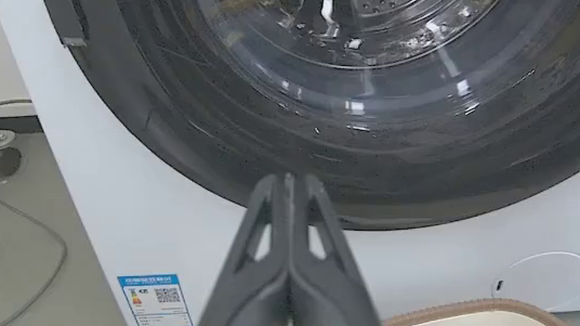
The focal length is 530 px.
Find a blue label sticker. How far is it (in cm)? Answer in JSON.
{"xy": [155, 298], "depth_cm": 61.2}
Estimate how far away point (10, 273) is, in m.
0.81
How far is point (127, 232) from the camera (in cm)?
54.6
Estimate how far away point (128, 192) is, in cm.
51.2
